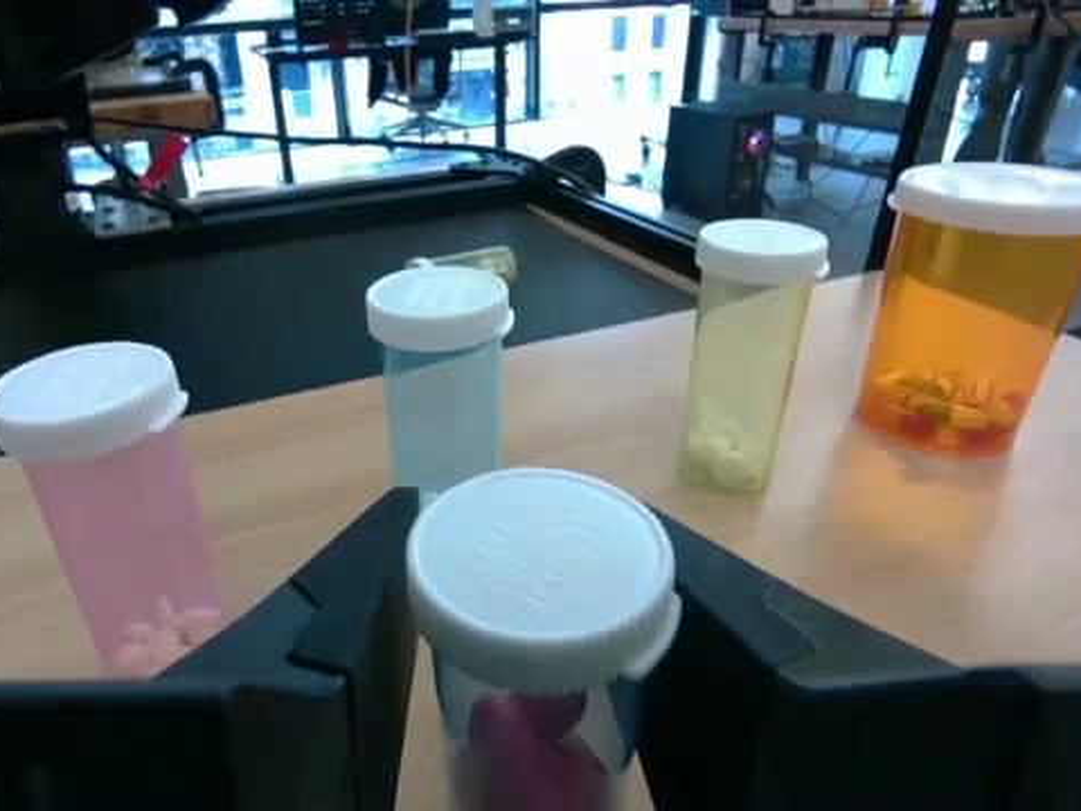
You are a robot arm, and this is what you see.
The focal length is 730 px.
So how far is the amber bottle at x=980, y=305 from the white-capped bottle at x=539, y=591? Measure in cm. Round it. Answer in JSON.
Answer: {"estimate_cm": 16}
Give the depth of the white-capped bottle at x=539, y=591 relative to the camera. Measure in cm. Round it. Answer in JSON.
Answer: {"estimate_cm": 7}
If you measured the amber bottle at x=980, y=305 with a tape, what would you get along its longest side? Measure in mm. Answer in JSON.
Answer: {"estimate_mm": 74}
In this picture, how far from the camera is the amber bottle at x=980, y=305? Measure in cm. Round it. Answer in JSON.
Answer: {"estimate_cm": 17}
